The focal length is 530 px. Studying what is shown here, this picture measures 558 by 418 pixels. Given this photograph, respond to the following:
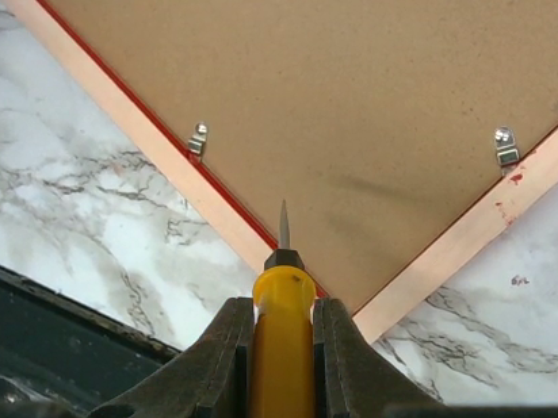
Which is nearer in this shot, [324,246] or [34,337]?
[324,246]

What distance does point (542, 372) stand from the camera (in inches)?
9.01

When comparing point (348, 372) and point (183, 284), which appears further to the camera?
point (183, 284)

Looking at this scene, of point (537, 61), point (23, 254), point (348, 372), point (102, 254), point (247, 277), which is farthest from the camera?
point (23, 254)

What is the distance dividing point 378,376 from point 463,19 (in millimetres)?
179

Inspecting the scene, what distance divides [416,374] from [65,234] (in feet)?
0.72

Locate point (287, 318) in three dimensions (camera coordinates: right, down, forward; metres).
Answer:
(0.002, 0.027, 0.128)

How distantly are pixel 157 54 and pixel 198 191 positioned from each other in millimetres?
72

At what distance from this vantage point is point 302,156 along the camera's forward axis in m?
0.25

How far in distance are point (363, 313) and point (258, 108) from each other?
109mm

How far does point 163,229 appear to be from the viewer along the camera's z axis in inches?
11.81

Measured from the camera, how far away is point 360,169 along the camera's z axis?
0.794 feet

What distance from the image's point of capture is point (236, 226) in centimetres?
26.3

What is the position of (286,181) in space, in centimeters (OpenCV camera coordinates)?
(0.4, -1.3, 25.7)

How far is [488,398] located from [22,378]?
300 mm

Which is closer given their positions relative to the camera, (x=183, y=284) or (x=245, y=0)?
(x=245, y=0)

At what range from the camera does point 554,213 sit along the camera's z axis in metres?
0.22

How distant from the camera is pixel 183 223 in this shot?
294mm

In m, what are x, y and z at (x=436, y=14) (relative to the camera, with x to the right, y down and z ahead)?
(0.065, -0.080, 0.220)

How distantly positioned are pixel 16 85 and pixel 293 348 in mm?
281

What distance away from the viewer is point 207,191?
26.7cm

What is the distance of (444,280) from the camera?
0.23 m

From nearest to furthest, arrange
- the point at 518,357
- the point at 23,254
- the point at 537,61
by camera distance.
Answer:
the point at 537,61
the point at 518,357
the point at 23,254
